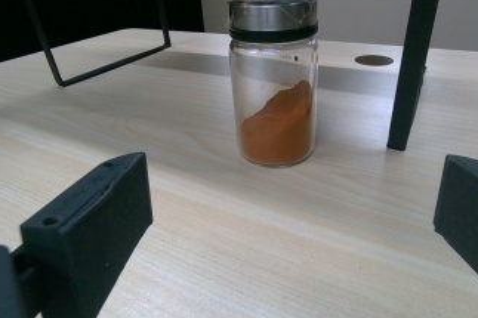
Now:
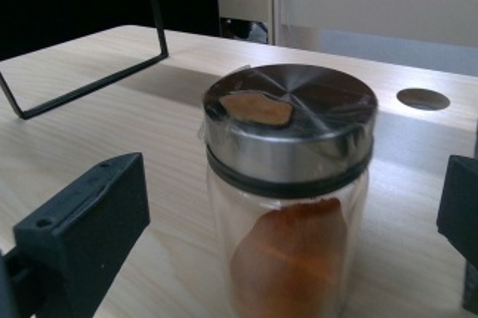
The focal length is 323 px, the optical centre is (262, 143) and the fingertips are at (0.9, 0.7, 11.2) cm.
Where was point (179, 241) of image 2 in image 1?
[202, 134]
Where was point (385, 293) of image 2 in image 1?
[339, 145]
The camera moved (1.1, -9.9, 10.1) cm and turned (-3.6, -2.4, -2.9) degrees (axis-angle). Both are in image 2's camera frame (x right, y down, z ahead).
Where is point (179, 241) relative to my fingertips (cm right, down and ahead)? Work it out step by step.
Match in image 1: (202, 134)
Lens distortion: small
With the camera's turn undone = (202, 134) rotated by (3.6, 2.4, 2.9) degrees = (217, 111)
Disparity in y = 111 - 241 = -130 px
Pixels from centre = 111 - 143 = -32 px
Depth = (focal length * move down - pixels from centre * move ahead) / disparity = (323 * (-9.9) - (-32) * 10.1) / (-130) = (-3197.7 - (-323.2)) / (-130) = -2874.5 / (-130) = 22.1 cm
Right of the camera = (x - centre x) * depth / focal length = (179 - 262) * 22.1 / 323 = -5.7 cm
Down from the camera = (y - centre y) * depth / focal length = (241 - 143) * 22.1 / 323 = 6.7 cm
From the fingertips = (right, down, depth) - fingertips = (-5.7, 6.7, 22.1) - (0.9, 0.7, 11.2) = (-6.6, 6.0, 10.9) cm
If I closed now, would that point be between the fingertips? no
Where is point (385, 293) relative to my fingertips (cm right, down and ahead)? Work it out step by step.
Match in image 1: (339, 145)
Lens distortion: small
With the camera's turn undone = (339, 145) rotated by (3.6, 2.4, 2.9) degrees = (354, 129)
Disparity in y = 129 - 293 = -164 px
Pixels from centre = 129 - 143 = -14 px
Depth = (focal length * move down - pixels from centre * move ahead) / disparity = (323 * (-9.9) - (-14) * 10.1) / (-164) = (-3197.7 - (-141.4)) / (-164) = -3056.3 / (-164) = 18.6 cm
Right of the camera = (x - centre x) * depth / focal length = (385 - 262) * 18.6 / 323 = 7.1 cm
Down from the camera = (y - centre y) * depth / focal length = (293 - 143) * 18.6 / 323 = 8.6 cm
From the fingertips = (right, down, depth) - fingertips = (7.1, 8.6, 18.6) - (0.9, 0.7, 11.2) = (6.2, 7.9, 7.4) cm
If I closed now, would that point be between the fingertips? no
